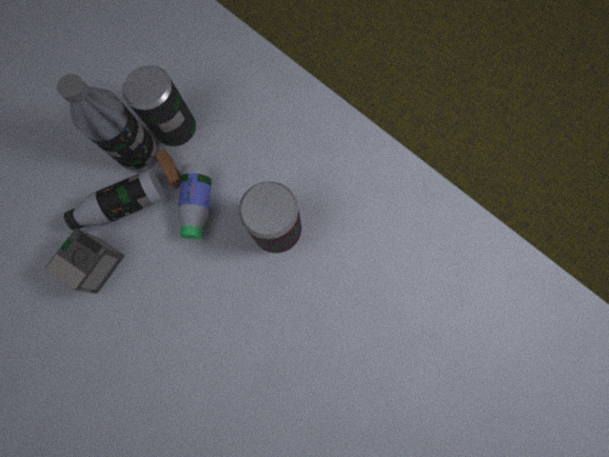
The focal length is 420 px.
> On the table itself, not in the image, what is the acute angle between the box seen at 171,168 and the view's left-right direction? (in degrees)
61
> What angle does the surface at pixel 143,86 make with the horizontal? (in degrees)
0
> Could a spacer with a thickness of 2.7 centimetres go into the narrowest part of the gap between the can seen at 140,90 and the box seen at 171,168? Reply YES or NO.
NO.
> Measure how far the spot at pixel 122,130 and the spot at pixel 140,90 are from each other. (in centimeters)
5.8
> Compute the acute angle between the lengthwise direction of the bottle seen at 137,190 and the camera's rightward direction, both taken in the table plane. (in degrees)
24
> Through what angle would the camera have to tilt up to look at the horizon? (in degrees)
76
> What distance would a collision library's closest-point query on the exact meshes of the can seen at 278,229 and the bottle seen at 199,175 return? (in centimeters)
6.3
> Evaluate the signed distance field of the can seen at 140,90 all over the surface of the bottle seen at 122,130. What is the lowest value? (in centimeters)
0.5
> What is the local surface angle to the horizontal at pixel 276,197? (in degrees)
0
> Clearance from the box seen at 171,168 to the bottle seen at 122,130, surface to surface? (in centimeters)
0.5
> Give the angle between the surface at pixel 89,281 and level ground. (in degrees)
90
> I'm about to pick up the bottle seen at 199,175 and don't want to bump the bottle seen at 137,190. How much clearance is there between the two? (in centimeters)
2.5
